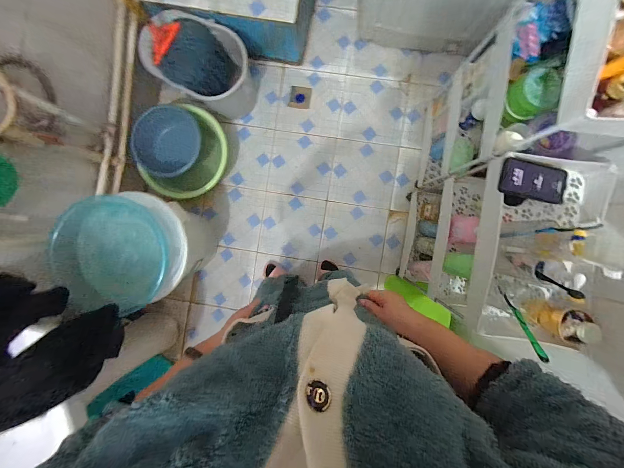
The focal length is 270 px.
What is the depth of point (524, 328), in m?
0.543
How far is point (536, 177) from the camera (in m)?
0.566
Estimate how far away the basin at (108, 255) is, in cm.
83.4
